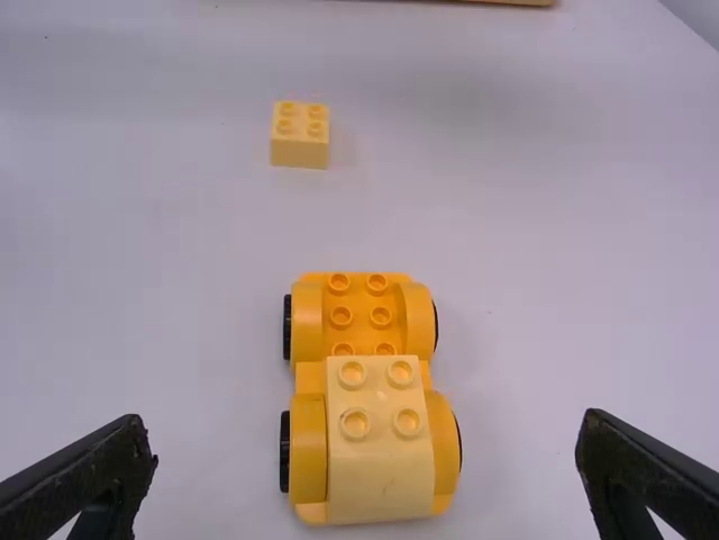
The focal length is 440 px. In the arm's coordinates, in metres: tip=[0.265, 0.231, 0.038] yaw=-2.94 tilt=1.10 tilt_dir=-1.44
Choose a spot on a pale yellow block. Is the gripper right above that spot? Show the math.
Pale yellow block: pixel (380, 451)
Going straight down, the gripper lands at: (343, 481)
Gap right in the image ≈ 0.011 m
Gap up in the image ≈ 0.008 m
Image right, in the arm's axes = (cos(yaw), sin(yaw)) = (cos(-2.94), sin(-2.94)) = (-0.980, -0.200)
Image up, in the arm's axes = (-sin(yaw), cos(yaw)) = (0.200, -0.980)
Move = gap right * image right + gap up * image up = 0.011 * (-0.980, -0.200) + 0.008 * (0.200, -0.980) = (-0.009, -0.010) m
New position = tip + move = (0.265, 0.231) + (-0.009, -0.010) = (0.256, 0.221) m
Length of the move = sqrt((-0.009)^2 + (-0.010)^2) = 0.013 m
Lined up (within 0.02 m)? 0.013 < 0.02, so yes
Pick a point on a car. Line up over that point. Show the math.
Car: pixel (361, 316)
Going straight down, the gripper lands at: (343, 481)
Gap right in the image ≈ 0.007 m
Gap up in the image ≈ 0.065 m
Image right, in the arm's axes = (cos(yaw), sin(yaw)) = (cos(-2.94), sin(-2.94)) = (-0.980, -0.200)
Image up, in the arm's axes = (-sin(yaw), cos(yaw)) = (0.200, -0.980)
Move = gap right * image right + gap up * image up = 0.007 * (-0.980, -0.200) + 0.065 * (0.200, -0.980) = (0.006, -0.065) m
New position = tip + move = (0.265, 0.231) + (0.006, -0.065) = (0.271, 0.166) m
Length of the move = sqrt(0.006^2 + (-0.065)^2) = 0.065 m
Already lined up (within 0.02 m)? 0.065 >= 0.02, so no
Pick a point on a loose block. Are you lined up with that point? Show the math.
Loose block: pixel (299, 136)
Going straight down, the gripper lands at: (343, 481)
Gap right in the image ≈ -0.027 m
Gap up in the image ≈ 0.176 m
Image right, in the arm's axes = (cos(yaw), sin(yaw)) = (cos(-2.94), sin(-2.94)) = (-0.980, -0.200)
Image up, in the arm's axes = (-sin(yaw), cos(yaw)) = (0.200, -0.980)
Move = gap right * image right + gap up * image up = -0.027 * (-0.980, -0.200) + 0.176 * (0.200, -0.980) = (0.062, -0.167) m
New position = tip + move = (0.265, 0.231) + (0.062, -0.167) = (0.327, 0.064) m
Length of the move = sqrt(0.062^2 + (-0.167)^2) = 0.178 m
Lined up (within 0.02 m)? 0.178 >= 0.02, so no
